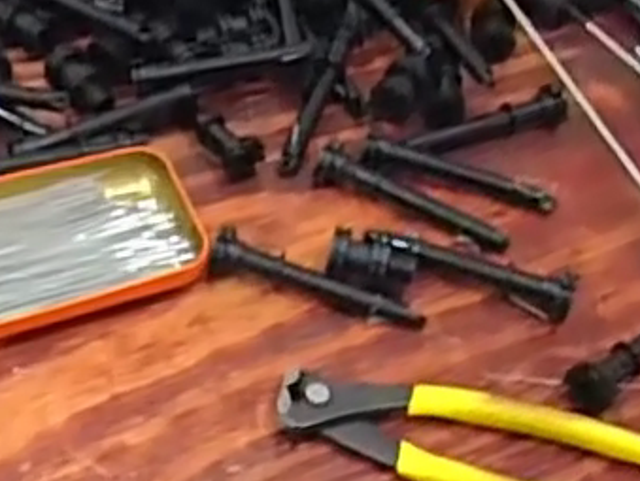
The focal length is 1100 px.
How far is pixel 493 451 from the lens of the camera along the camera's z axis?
0.44 m

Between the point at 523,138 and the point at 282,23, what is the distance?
0.14 metres

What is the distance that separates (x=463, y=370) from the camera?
1.525 ft

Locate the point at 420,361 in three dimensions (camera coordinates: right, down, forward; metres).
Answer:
(0.043, 0.051, 0.468)

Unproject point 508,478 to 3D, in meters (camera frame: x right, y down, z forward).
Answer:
(0.071, 0.090, 0.416)

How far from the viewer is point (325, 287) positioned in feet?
1.57

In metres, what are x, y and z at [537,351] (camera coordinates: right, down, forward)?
(0.094, 0.048, 0.477)

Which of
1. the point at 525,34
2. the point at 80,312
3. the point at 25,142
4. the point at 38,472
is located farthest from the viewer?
the point at 525,34

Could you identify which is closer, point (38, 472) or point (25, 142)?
point (38, 472)

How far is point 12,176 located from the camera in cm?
49.1

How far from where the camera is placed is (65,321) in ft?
1.51

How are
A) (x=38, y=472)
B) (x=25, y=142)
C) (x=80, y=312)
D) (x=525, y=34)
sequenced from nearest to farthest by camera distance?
(x=38, y=472)
(x=80, y=312)
(x=25, y=142)
(x=525, y=34)

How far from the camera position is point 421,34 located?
59.6cm

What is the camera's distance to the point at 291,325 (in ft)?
1.55

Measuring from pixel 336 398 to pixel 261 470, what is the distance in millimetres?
41

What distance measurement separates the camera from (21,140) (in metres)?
0.51

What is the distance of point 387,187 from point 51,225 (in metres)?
0.15

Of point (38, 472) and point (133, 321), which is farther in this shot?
point (133, 321)

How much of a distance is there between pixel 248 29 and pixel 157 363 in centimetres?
20.8

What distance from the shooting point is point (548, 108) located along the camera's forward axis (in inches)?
22.27

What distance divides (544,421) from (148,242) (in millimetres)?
186

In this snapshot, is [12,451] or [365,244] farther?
[365,244]
